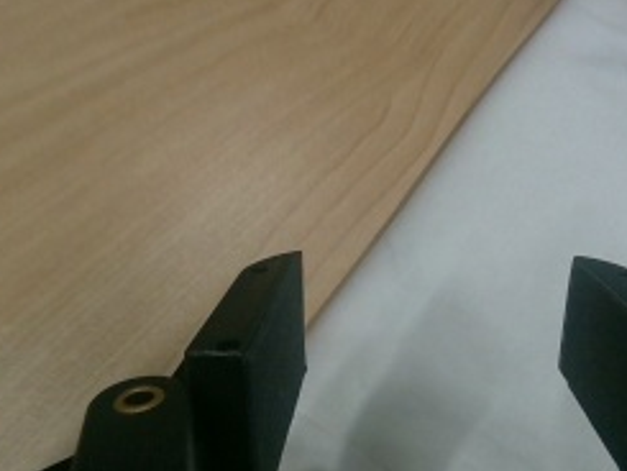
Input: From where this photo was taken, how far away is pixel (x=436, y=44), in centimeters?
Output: 23.1 cm
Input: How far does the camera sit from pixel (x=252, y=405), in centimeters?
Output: 7.1 cm
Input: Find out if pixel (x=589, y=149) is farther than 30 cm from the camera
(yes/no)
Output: no
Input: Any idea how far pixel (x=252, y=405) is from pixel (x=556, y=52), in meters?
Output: 0.226 m
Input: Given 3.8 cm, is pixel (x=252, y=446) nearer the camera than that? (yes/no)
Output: no
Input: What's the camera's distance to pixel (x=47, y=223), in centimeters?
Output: 16.2 cm
